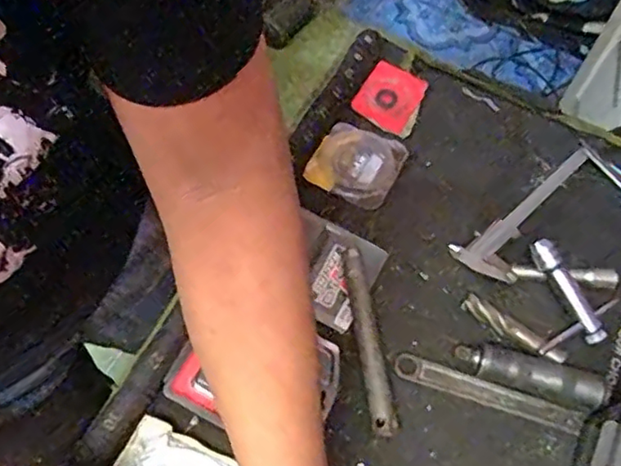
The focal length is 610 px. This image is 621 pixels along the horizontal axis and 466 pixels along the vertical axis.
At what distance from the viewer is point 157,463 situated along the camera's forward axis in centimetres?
51.9

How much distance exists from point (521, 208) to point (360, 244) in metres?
0.19

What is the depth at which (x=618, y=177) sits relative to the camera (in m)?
0.68

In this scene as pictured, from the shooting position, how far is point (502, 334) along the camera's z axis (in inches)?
23.07

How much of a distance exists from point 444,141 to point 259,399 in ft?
1.47

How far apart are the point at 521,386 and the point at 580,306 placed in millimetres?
101

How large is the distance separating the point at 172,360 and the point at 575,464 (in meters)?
0.37

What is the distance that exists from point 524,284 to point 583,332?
0.07m

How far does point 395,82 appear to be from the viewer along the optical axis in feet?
2.40

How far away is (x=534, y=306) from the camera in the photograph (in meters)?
0.59

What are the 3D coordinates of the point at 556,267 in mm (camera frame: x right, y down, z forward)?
(241, 34, 597)

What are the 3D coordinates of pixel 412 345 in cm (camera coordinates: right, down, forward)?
(9.7, 10.7, 58.1)

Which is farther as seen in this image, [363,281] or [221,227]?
[363,281]

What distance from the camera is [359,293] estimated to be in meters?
0.60

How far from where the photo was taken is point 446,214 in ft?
2.17

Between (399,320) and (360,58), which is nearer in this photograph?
(399,320)

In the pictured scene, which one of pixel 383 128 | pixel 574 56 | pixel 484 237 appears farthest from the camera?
pixel 574 56

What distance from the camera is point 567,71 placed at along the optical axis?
1.69 metres

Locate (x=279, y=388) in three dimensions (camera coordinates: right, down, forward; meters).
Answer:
(-0.019, 0.095, 0.373)

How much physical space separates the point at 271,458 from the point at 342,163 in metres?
0.38

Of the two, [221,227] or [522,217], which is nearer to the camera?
[221,227]

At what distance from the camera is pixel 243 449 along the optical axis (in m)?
0.39

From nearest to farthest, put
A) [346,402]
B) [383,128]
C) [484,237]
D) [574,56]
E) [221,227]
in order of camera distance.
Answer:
[221,227]
[346,402]
[484,237]
[383,128]
[574,56]
